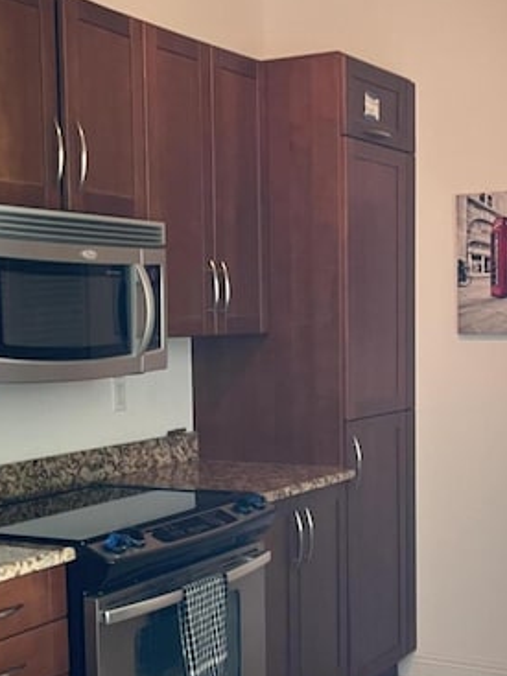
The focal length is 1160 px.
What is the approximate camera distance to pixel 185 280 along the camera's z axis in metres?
3.62

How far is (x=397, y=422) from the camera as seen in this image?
13.9ft

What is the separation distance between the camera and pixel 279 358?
13.2ft

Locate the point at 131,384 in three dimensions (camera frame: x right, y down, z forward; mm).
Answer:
(-403, 157, 3876)

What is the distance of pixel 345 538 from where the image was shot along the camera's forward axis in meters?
3.87

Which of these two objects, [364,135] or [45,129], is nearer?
[45,129]

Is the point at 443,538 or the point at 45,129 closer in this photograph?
the point at 45,129

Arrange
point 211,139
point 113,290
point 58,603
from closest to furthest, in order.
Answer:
point 58,603 → point 113,290 → point 211,139

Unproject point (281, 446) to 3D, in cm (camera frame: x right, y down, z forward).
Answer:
(10, 38, 402)

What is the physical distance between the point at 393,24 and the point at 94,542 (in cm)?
257

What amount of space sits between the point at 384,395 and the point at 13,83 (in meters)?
1.80

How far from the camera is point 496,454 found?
4.21 meters

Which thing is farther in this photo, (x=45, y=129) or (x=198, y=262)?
(x=198, y=262)

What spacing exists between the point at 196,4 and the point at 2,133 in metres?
1.56

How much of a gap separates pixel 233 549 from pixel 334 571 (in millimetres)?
797

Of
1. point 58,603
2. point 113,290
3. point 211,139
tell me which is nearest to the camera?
point 58,603

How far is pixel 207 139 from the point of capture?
3.73m

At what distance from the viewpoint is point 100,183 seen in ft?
10.6

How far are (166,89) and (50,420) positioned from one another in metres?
1.05

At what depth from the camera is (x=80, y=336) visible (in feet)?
10.0

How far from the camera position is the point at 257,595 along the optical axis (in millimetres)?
3228

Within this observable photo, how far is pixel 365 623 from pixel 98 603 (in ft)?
5.37

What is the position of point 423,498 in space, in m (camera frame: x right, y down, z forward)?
(0.65, 0.61, 4.36)
